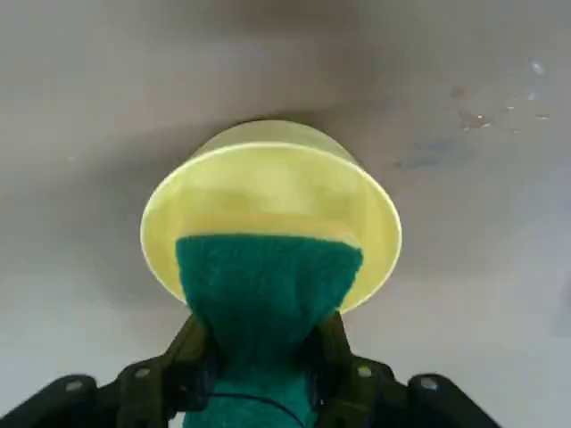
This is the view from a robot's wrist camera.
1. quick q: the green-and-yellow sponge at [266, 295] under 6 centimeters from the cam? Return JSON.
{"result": false}
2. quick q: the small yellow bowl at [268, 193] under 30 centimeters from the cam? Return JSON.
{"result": true}
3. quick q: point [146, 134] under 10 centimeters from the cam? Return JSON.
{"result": false}
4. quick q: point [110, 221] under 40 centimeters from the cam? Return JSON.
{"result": true}
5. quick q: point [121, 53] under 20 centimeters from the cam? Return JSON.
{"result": true}
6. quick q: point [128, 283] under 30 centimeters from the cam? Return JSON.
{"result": true}
